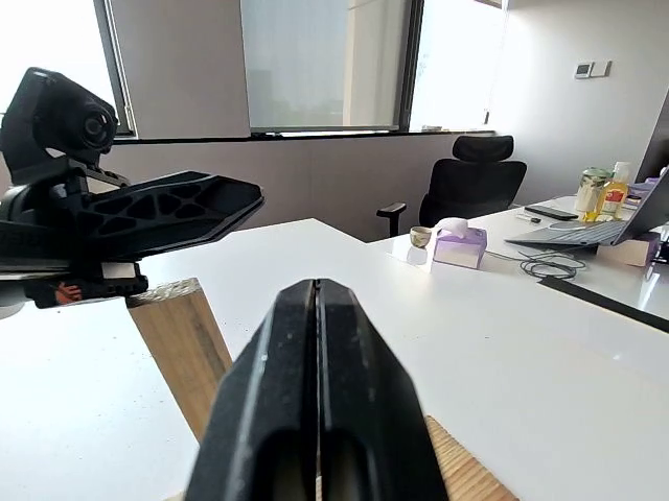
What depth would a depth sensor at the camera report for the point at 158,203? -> I'd estimate 131mm.
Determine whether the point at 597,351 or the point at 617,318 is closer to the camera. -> The closer one is the point at 597,351.
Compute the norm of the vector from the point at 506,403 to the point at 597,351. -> Roughly 187mm.
